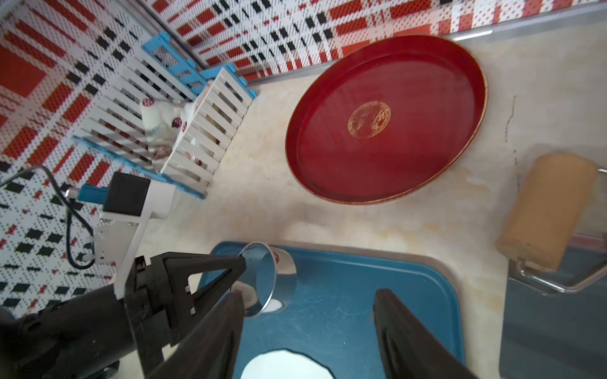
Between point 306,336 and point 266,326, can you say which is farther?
point 266,326

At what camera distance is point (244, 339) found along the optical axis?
30.3 centimetres

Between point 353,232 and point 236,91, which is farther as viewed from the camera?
point 236,91

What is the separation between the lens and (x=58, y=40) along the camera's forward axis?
1.574 feet

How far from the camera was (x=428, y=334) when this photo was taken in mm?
70

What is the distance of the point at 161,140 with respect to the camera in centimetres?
61.9

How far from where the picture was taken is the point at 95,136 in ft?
1.759

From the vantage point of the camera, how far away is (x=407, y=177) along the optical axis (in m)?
0.288

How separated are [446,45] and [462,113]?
109 mm

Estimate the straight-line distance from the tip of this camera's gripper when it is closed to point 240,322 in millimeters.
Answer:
29

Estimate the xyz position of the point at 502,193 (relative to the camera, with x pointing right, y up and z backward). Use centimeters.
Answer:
(21.8, -0.8, -23.4)

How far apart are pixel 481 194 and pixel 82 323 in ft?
1.273

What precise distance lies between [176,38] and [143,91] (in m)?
0.192

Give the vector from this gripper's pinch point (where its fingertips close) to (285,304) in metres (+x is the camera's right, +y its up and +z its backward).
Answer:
(-0.022, -0.073, -0.141)

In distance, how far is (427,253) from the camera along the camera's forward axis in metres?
0.244

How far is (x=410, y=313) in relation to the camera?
0.081 m

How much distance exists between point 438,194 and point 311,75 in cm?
38.0

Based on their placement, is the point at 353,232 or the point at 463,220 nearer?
the point at 463,220

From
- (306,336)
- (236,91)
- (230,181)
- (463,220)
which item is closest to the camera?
(463,220)

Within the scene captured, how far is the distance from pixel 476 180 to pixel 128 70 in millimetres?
809

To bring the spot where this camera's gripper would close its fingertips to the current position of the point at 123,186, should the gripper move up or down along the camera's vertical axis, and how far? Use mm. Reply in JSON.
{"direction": "up", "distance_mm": 50}

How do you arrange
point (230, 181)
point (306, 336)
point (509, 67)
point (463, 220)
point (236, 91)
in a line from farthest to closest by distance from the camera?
1. point (236, 91)
2. point (230, 181)
3. point (509, 67)
4. point (306, 336)
5. point (463, 220)

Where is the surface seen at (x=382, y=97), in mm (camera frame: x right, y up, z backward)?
(133, 143, -366)

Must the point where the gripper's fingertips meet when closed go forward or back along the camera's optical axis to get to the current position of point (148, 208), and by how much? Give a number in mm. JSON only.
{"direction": "forward", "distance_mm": 87}

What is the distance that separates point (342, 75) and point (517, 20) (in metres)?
0.278

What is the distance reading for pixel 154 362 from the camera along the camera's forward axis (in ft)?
0.519

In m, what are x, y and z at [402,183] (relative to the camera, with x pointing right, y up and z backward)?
(0.132, 0.003, -0.287)
